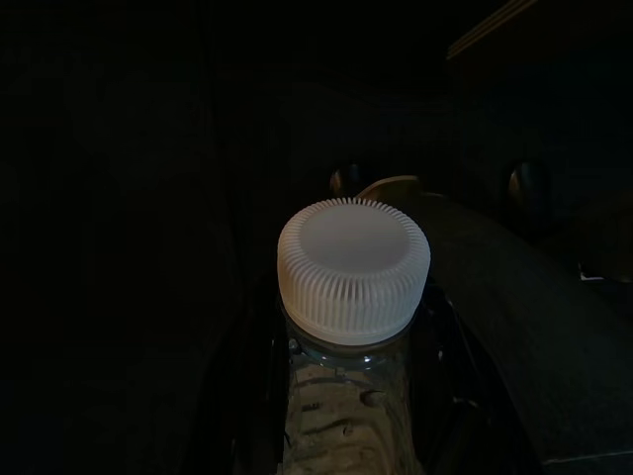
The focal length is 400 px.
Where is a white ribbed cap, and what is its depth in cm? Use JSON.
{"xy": [354, 256], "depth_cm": 7.3}
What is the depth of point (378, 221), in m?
0.082
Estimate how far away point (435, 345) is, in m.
0.071
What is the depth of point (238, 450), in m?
0.064
